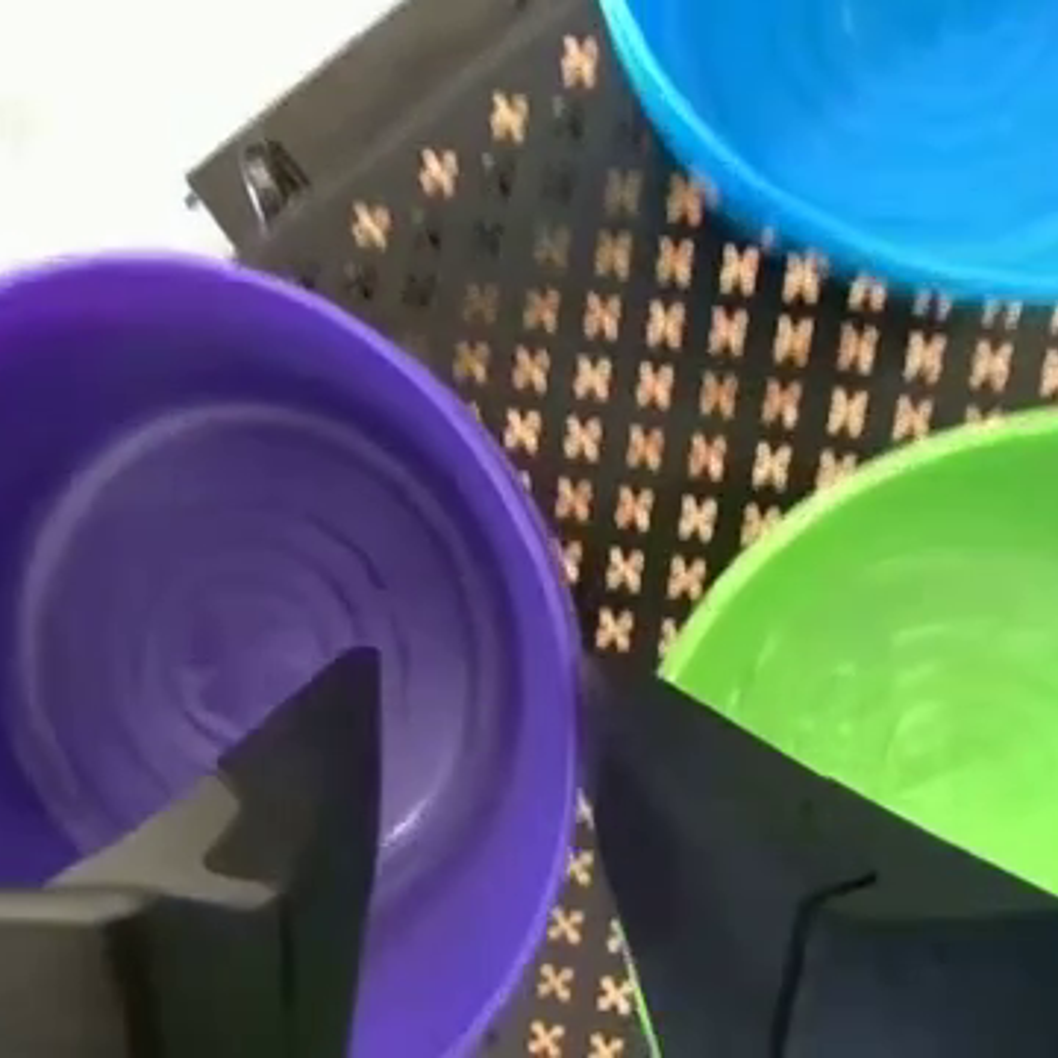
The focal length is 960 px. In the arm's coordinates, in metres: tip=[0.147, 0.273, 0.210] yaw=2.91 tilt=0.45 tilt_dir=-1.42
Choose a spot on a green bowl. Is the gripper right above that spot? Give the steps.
Green bowl: pixel (1024, 633)
Going straight down, the gripper lands at: (521, 682)
Offset right in the image ≈ 0.081 m
Offset up in the image ≈ 0.007 m
Image right, in the arm's axes = (cos(yaw), sin(yaw)) = (cos(2.91), sin(2.91)) = (-0.973, 0.230)
Image up, in the arm's axes = (-sin(yaw), cos(yaw)) = (-0.230, -0.973)
Move = offset right × image right + offset up × image up = 0.081 × (-0.973, 0.230) + 0.007 × (-0.230, -0.973) = (-0.080, 0.012) m
New position = tip + move = (0.147, 0.273) + (-0.080, 0.012) = (0.067, 0.285) m
Distance to move = √((-0.080)² + 0.012²) = 0.081 m
Lined up (within 0.02 m)? 0.081 ≥ 0.02, so no
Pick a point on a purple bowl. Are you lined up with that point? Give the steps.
Purple bowl: pixel (148, 489)
Going straight down, the gripper lands at: (521, 682)
Offset right in the image ≈ -0.061 m
Offset up in the image ≈ 0.031 m
Image right, in the arm's axes = (cos(yaw), sin(yaw)) = (cos(2.91), sin(2.91)) = (-0.973, 0.230)
Image up, in the arm's axes = (-sin(yaw), cos(yaw)) = (-0.230, -0.973)
Move = offset right × image right + offset up × image up = -0.061 × (-0.973, 0.230) + 0.031 × (-0.230, -0.973) = (0.052, -0.044) m
New position = tip + move = (0.147, 0.273) + (0.052, -0.044) = (0.199, 0.229) m
Distance to move = √(0.052² + (-0.044)²) = 0.068 m
Lined up (within 0.02 m)? 0.068 ≥ 0.02, so no
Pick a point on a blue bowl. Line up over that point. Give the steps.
Blue bowl: pixel (1009, 148)
Going straight down, the gripper lands at: (521, 682)
Offset right in the image ≈ 0.079 m
Offset up in the image ≈ 0.086 m
Image right, in the arm's axes = (cos(yaw), sin(yaw)) = (cos(2.91), sin(2.91)) = (-0.973, 0.230)
Image up, in the arm's axes = (-sin(yaw), cos(yaw)) = (-0.230, -0.973)
Move = offset right × image right + offset up × image up = 0.079 × (-0.973, 0.230) + 0.086 × (-0.230, -0.973) = (-0.097, -0.066) m
New position = tip + move = (0.147, 0.273) + (-0.097, -0.066) = (0.050, 0.207) m
Distance to move = √((-0.097)² + (-0.066)²) = 0.117 m
Already lined up (within 0.02 m)? 0.117 ≥ 0.02, so no
